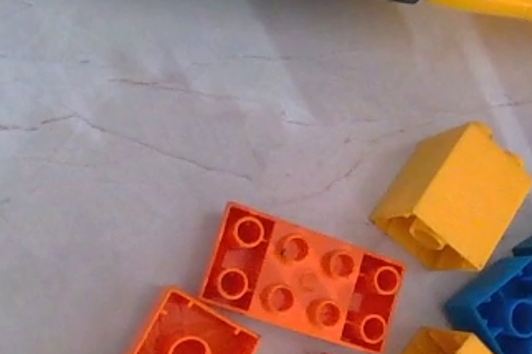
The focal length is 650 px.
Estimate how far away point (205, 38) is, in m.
0.218
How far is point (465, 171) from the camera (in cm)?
21.2
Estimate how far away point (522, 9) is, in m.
0.222
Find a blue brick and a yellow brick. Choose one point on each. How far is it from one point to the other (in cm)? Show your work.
Blue brick: at (508, 306), depth ~ 22.5 cm
Yellow brick: at (450, 207), depth ~ 20.9 cm
Difference in the image plane ~ 4.1 cm
Depth difference = 22.5 - 20.9 = 1.6 cm
Distance = sqrt(difference in the image plane**2 + depth difference**2) = sqrt(4.1**2 + 1.6**2) = 4.4 cm
